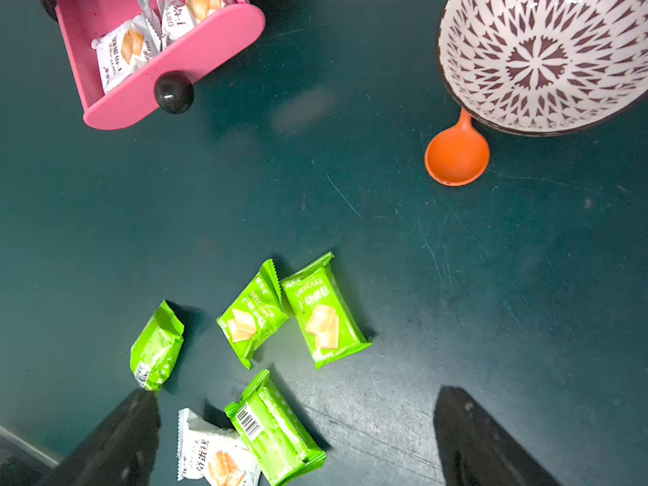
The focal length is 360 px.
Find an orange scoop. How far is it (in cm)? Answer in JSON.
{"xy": [456, 149], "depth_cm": 26.2}
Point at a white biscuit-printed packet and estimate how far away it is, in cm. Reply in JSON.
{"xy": [213, 455], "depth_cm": 30.9}
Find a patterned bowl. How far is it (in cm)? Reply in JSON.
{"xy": [565, 19], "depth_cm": 22.9}
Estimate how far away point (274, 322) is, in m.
0.298
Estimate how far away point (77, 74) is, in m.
0.300
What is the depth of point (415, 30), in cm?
29.0
